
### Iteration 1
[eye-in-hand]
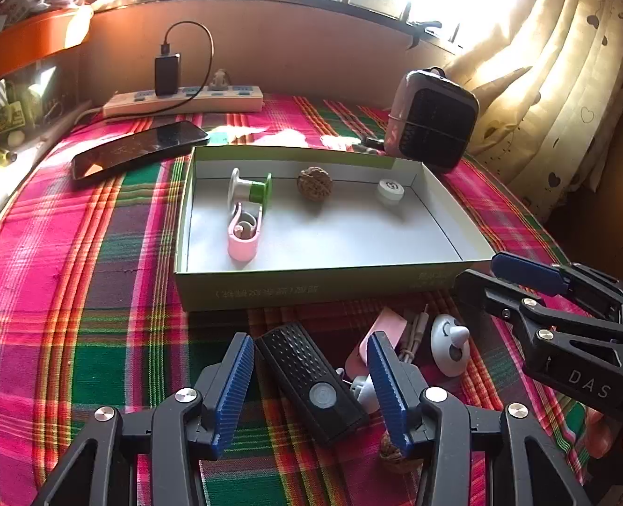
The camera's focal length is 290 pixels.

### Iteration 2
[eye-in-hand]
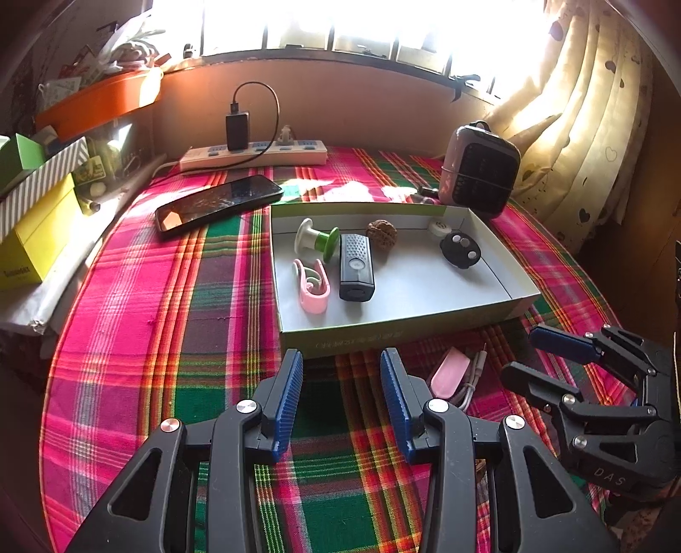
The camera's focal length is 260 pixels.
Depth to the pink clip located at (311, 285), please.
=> 19.6 cm.
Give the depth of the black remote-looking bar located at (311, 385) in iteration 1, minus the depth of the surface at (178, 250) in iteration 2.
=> -10.5 cm.
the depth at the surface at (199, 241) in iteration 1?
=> 19.8 cm.
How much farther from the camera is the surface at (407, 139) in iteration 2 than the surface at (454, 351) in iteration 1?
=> 38.1 cm.
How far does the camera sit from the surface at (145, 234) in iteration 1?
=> 19.5 cm.
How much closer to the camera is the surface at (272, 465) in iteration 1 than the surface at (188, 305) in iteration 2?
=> 7.8 cm.
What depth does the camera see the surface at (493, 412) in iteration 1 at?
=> 6.3 cm.
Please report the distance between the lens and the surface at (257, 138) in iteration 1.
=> 33.0 cm.
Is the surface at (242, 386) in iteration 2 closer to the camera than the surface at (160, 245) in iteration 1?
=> Yep.
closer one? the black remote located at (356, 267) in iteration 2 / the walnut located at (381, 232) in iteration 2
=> The black remote.
